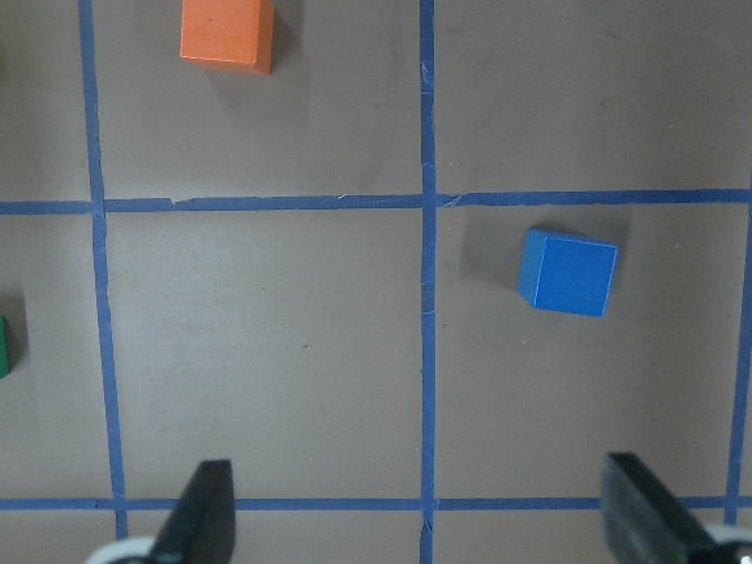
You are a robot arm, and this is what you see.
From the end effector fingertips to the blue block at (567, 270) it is 10.5 inches.
